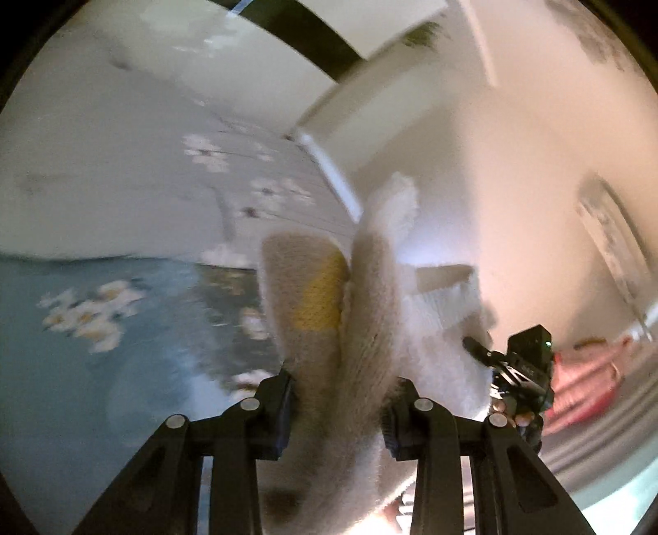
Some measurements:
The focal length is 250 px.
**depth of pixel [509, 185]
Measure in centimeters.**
162.7 centimeters

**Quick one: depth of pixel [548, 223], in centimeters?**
146.1 centimeters

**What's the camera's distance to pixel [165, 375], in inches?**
14.4 inches

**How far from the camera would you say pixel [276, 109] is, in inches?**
58.0 inches

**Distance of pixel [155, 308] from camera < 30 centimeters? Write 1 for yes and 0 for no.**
0

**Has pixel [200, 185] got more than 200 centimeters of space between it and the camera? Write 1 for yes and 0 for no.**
0

